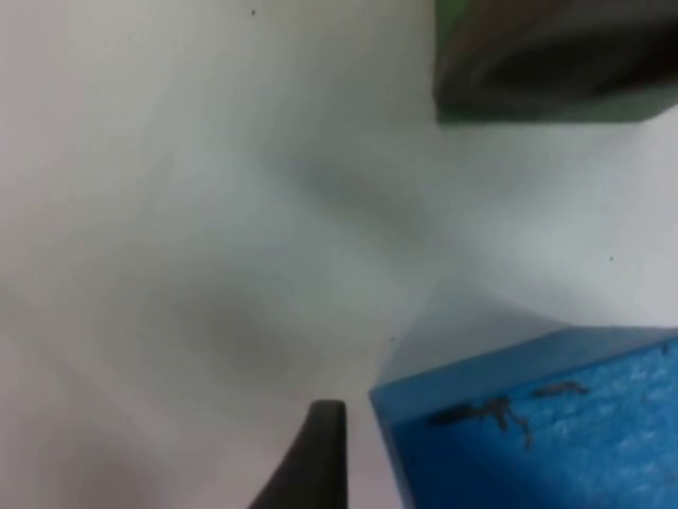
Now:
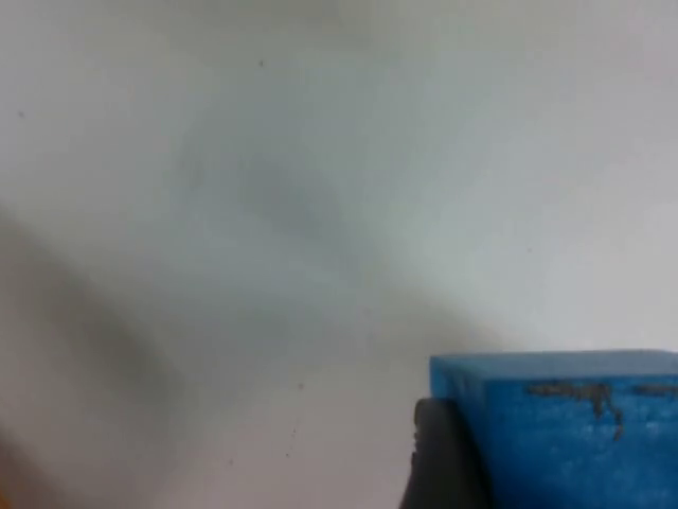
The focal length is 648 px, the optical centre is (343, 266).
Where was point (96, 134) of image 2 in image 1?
[33, 102]
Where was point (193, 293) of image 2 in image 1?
[161, 316]
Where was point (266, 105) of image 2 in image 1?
[261, 64]
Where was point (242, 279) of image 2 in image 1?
[227, 298]
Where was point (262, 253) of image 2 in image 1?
[254, 264]
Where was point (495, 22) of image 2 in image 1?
out of view
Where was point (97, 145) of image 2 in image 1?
[35, 118]
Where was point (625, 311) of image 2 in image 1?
out of view
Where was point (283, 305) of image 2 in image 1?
[282, 334]
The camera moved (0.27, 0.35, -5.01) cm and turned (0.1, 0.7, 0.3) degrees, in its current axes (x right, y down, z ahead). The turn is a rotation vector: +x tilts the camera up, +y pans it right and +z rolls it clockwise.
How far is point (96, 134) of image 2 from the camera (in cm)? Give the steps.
Match in image 1: (33, 102)
Lens distortion: small
Without the rotation = (33, 102) rotated by (-0.1, -0.7, -0.3) degrees = (22, 104)
Disparity in x = 22 − 96 = -74 px
Pixels from centre = 22 − 343 = -321 px
Depth = (focal length × move right − pixels from centre × move ahead) / disparity = (648 × 0.27 − (-321) × (-5.01)) / (-74) = (174.96 − 1608.21) / (-74) = -1433.25 / (-74) = 19.4 cm
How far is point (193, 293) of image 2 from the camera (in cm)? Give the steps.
Match in image 1: (161, 316)
Lens distortion: small
Without the rotation = (161, 316) rotated by (-0.1, -0.7, -0.3) degrees = (153, 318)
Disparity in x = 153 − 193 = -40 px
Pixels from centre = 153 − 343 = -190 px
Depth = (focal length × move right − pixels from centre × move ahead) / disparity = (648 × 0.27 − (-190) × (-5.01)) / (-40) = (174.96 − 951.9) / (-40) = -776.94 / (-40) = 19.4 cm
